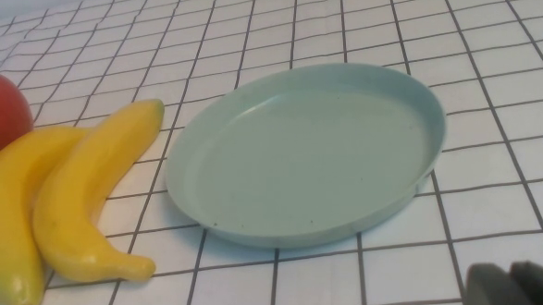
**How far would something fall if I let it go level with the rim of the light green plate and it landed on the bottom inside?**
Approximately 1.5 cm.

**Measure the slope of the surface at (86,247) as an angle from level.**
Approximately 25 degrees.

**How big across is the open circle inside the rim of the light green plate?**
Approximately 19.0 cm.

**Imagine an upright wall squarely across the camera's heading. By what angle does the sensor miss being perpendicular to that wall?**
Approximately 56 degrees.

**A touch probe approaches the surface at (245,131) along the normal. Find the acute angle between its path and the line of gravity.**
Approximately 1 degree.

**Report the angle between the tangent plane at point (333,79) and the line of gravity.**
Approximately 47 degrees.

